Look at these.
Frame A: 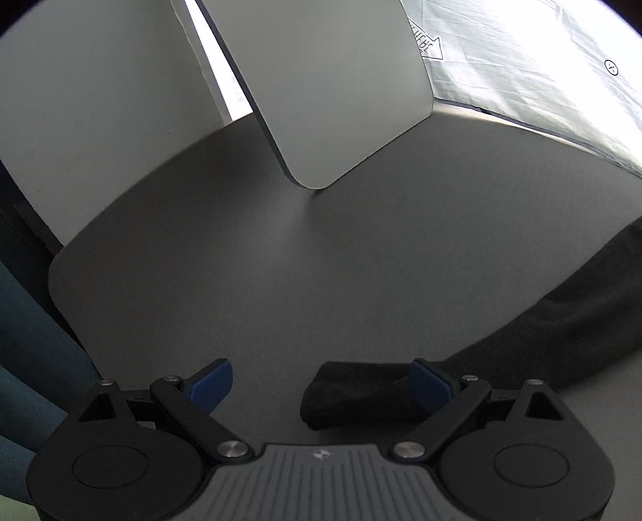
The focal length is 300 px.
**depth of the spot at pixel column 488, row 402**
8.2 cm

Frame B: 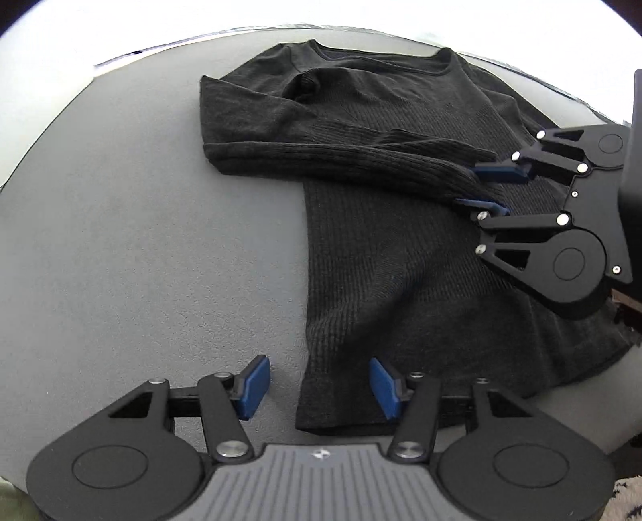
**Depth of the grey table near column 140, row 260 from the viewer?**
19.1 cm

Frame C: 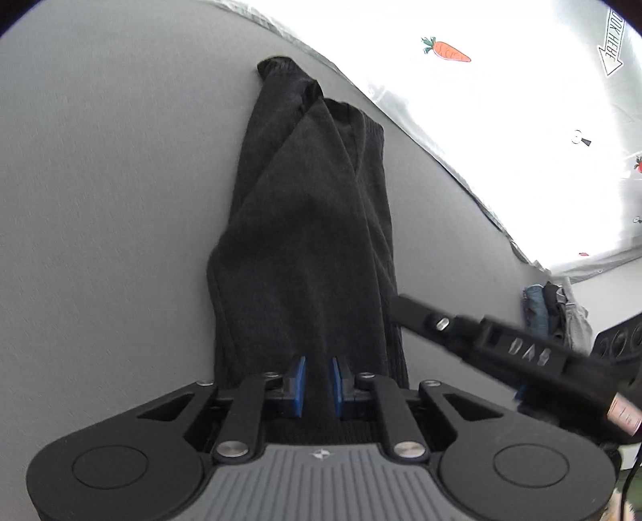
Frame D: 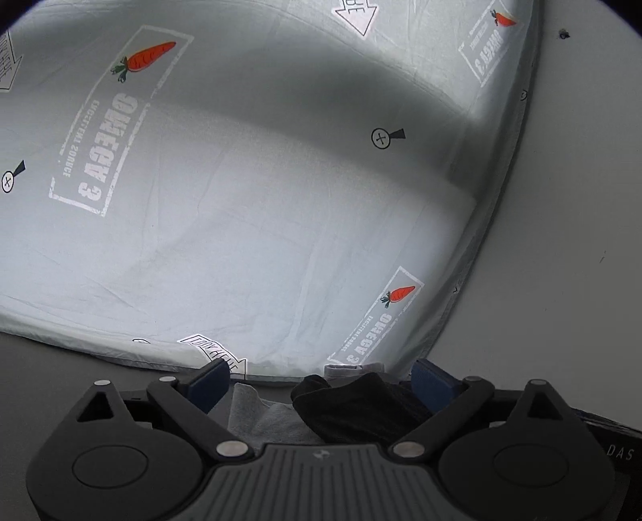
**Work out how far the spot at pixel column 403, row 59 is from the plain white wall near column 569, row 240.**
36.4 cm

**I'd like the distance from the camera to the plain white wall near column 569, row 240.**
33.0 cm

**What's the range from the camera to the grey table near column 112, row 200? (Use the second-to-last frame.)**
15.6 cm

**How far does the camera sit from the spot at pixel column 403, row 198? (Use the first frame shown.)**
33.9 cm

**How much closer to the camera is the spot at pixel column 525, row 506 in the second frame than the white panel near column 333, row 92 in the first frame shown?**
29.8 cm

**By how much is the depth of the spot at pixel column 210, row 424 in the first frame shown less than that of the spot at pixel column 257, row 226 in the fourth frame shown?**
34.1 cm

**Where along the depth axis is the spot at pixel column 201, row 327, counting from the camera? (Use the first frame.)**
29.4 cm

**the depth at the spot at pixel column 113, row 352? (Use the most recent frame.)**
37.6 cm

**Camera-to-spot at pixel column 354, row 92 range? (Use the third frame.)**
39.7 cm

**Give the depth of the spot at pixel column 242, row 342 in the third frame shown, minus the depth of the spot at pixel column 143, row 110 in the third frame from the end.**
-10.6 cm

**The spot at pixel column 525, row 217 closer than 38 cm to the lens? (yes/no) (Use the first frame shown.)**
Yes

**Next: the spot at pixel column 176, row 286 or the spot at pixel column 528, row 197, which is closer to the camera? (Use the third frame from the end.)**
The spot at pixel column 176, row 286

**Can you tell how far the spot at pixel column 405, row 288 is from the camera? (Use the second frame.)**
18.2 cm

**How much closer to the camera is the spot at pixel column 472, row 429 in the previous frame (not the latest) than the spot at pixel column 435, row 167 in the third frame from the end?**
14.5 cm

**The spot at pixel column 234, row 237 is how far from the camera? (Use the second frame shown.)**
20.1 cm

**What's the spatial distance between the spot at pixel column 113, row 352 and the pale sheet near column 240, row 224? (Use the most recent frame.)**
27.7 cm

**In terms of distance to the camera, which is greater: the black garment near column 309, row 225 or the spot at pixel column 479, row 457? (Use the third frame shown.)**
The black garment near column 309, row 225

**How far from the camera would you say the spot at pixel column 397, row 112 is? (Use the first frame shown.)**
41.8 cm

